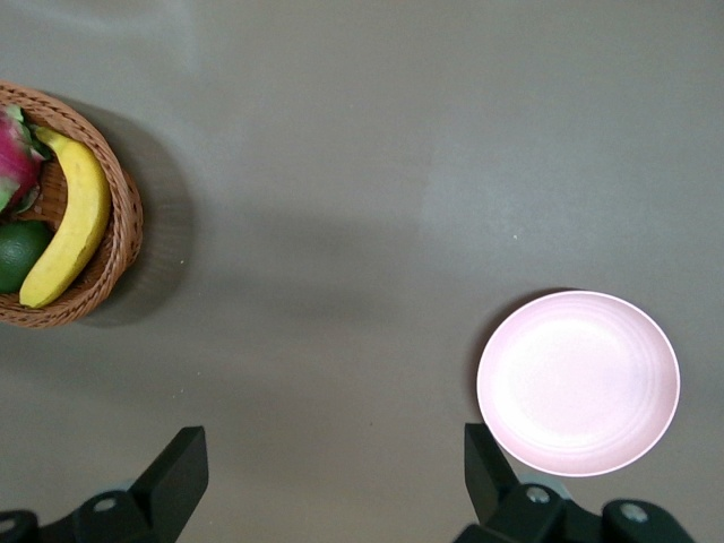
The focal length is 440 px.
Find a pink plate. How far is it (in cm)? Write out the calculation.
Pixel: (579, 368)
Edge pixels: (477, 383), (679, 383)
Apparent span = 679 - 477 = 202 px
Real span ≈ 19.9 cm
Distance = focal length · real span / apparent span = 440 · 19.9 / 202 = 43.3 cm
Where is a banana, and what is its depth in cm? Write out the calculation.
Pixel: (76, 240)
Edge pixels: (60, 294), (75, 141)
Apparent span = √((75 - 60)² + (294 - 141)²) = 154 px
Real span ≈ 16.5 cm
Distance = focal length · real span / apparent span = 440 · 16.5 / 154 = 47.1 cm
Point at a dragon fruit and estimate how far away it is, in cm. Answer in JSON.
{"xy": [24, 153], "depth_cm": 45.1}
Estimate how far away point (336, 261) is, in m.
0.487
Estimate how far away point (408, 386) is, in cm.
49.2
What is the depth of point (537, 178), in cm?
44.9
